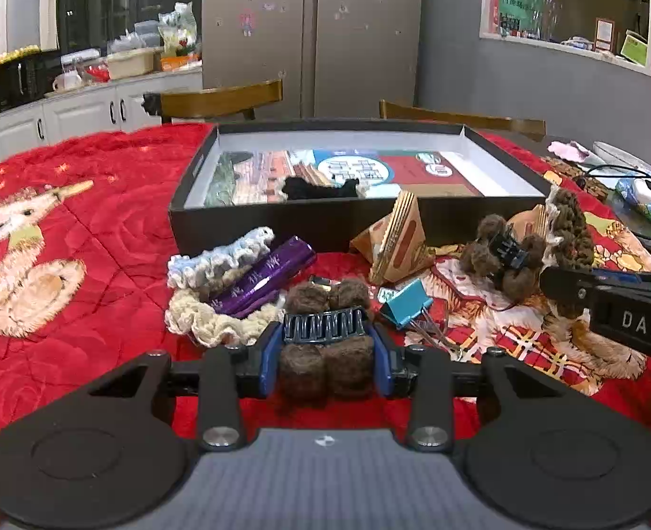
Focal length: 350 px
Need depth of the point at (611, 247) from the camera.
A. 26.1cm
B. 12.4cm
A
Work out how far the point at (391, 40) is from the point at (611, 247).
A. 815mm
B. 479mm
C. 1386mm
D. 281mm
C
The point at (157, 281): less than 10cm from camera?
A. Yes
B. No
B
